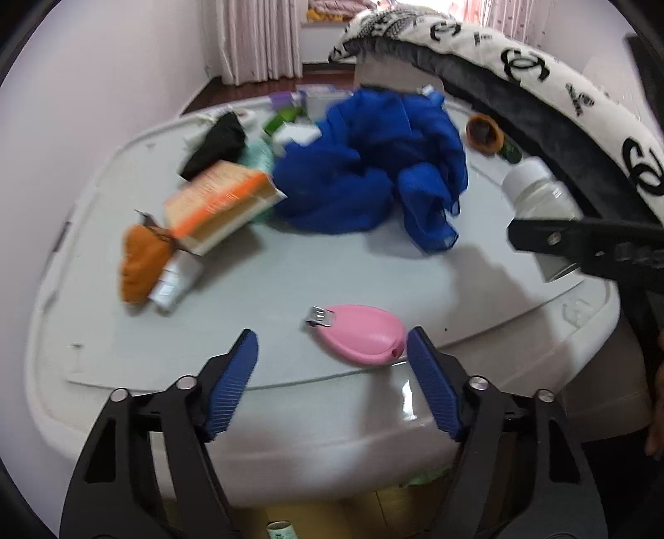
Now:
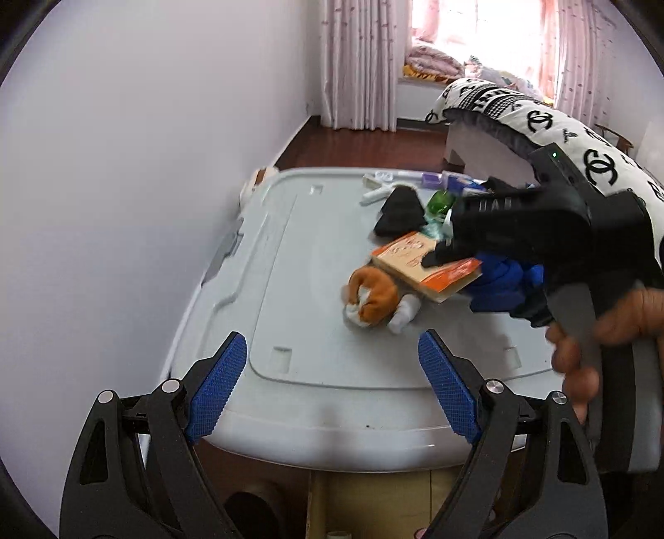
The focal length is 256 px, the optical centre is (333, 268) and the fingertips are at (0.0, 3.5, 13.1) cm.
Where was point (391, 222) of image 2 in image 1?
[193, 159]
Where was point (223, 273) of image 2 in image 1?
[51, 270]
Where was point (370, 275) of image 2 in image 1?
[129, 238]
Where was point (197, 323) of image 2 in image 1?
[32, 332]
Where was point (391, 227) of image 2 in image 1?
[193, 165]
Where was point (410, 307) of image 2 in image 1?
[177, 269]
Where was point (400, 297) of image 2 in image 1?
[167, 258]
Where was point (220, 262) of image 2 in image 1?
[51, 260]
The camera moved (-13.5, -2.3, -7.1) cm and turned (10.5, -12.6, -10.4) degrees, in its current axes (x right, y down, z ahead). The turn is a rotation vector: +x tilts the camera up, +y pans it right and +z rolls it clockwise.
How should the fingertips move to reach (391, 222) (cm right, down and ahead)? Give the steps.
Match in image 1: (193, 159)
Lens distortion: too large to triangulate
Depth ~ 30.4 cm
Right of the camera ~ 7.1 cm
Down from the camera ~ -5.6 cm
From the fingertips = (right, down, depth) - fingertips = (7.1, -5.6, 30.4) - (0.0, 3.5, 13.1) = (7.1, -9.1, 17.3) cm
Would closing now pinch that exact spot? no
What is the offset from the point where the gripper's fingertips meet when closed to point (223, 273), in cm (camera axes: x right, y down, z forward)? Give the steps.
Match in image 1: (51, 270)
Lens distortion: too large to triangulate
Depth ~ 27.3 cm
Right of the camera ~ -12.6 cm
Down from the camera ~ 0.5 cm
From the fingertips = (right, down, depth) - fingertips = (-12.6, 0.5, 27.3) - (0.0, 3.5, 13.1) = (-12.6, -3.0, 14.2) cm
Would closing now pinch that exact spot? no
